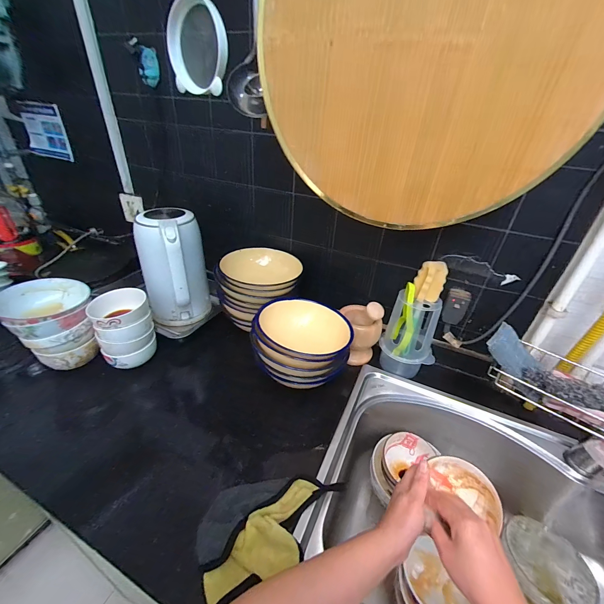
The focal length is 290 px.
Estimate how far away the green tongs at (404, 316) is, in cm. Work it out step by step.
Opposite edges: (414, 284), (394, 355)
Real span ≈ 15.5 cm
Span in the image = √((414 − 394)² + (355 − 284)²) = 74 px
Depth = focal length × real span ÷ span in the image = 290 × 15.5 ÷ 74 = 60.7 cm
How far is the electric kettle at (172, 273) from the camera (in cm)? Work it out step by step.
Opposite edges: (158, 207), (187, 336)
Real span ≈ 31.4 cm
Span in the image = √((187 − 158)² + (336 − 207)²) = 132 px
Depth = focal length × real span ÷ span in the image = 290 × 31.4 ÷ 132 = 69.0 cm
